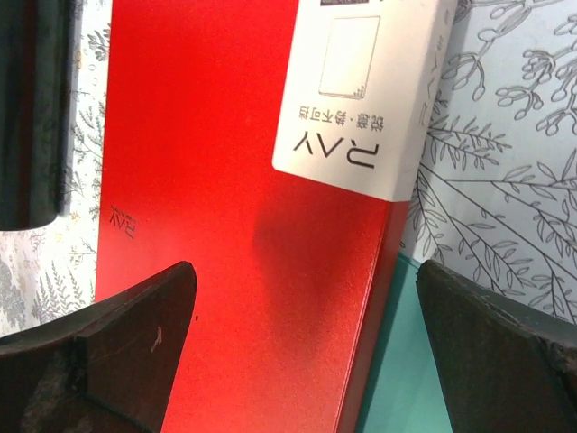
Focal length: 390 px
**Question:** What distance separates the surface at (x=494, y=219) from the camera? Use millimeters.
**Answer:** It's roughly 135 mm from the lens.

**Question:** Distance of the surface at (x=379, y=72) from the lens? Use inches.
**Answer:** I'd say 5 in.

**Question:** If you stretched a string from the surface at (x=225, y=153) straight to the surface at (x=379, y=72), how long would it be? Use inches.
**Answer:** 3 in or so.

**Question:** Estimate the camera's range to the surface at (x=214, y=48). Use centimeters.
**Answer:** Looks like 19 cm.

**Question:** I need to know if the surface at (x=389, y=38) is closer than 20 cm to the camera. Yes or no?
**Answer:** yes

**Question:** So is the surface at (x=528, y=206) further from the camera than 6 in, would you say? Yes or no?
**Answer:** no

